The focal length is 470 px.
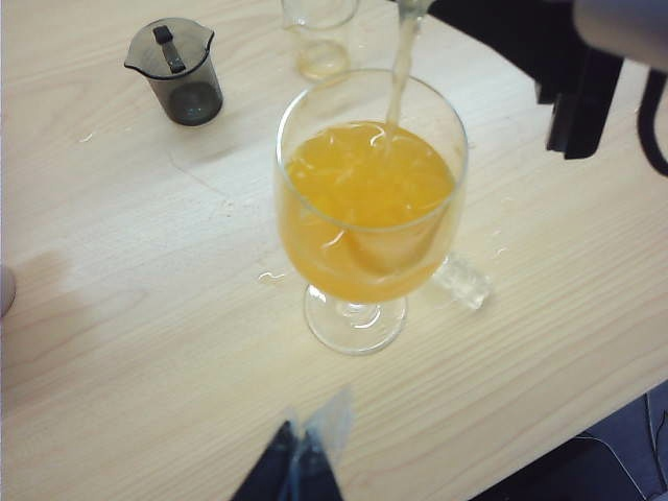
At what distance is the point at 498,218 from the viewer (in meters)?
0.37

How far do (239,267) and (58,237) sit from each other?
140 millimetres

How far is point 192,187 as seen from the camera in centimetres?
37.6

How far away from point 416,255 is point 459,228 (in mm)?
194

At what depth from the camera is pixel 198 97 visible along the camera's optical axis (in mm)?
372

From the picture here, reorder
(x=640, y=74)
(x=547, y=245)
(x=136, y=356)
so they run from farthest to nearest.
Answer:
(x=640, y=74) → (x=547, y=245) → (x=136, y=356)

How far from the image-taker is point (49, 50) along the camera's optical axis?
427 mm

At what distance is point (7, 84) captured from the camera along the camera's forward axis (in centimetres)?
41.3

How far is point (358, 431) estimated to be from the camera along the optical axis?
31.0 centimetres

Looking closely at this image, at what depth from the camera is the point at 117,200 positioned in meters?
0.37

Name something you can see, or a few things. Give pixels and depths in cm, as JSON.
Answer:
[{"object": "goblet", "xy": [367, 209], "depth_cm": 17.8}]

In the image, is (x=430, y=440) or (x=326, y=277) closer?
(x=326, y=277)

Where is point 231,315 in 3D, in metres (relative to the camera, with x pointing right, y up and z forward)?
(-0.080, -0.046, 0.338)

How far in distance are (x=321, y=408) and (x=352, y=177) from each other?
18.8 centimetres

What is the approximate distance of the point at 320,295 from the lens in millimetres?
344

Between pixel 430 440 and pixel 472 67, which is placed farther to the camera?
pixel 472 67

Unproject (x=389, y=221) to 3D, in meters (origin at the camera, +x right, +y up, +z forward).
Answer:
(0.018, 0.011, 0.177)

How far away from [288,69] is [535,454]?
357 millimetres
